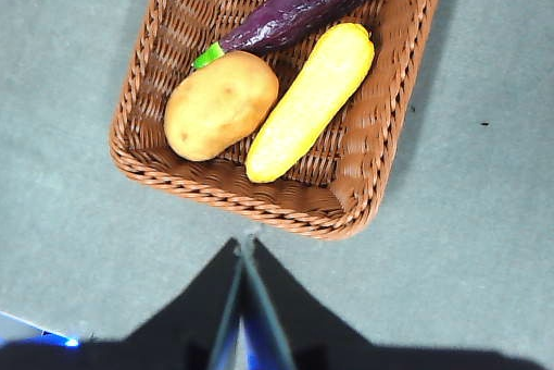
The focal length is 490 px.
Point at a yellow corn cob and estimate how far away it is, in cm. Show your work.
Pixel: (311, 99)
Endpoints: (261, 182), (362, 26)
Size in pixels = √((362 − 261)² + (182 − 26)²) = 186 px
True size ≈ 13.3 cm
Distance = focal length × true size / size in pixels = 490 × 13.3 / 186 = 35.0 cm
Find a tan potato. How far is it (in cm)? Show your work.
Pixel: (219, 103)
Endpoints: (166, 138), (272, 70)
Size in pixels = √((272 − 166)² + (138 − 70)²) = 126 px
True size ≈ 9.1 cm
Distance = focal length × true size / size in pixels = 490 × 9.1 / 126 = 35.4 cm
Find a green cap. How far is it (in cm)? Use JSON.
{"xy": [209, 56], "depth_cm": 37.7}
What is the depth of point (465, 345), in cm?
36.3
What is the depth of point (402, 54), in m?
0.33
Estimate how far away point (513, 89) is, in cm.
37.9
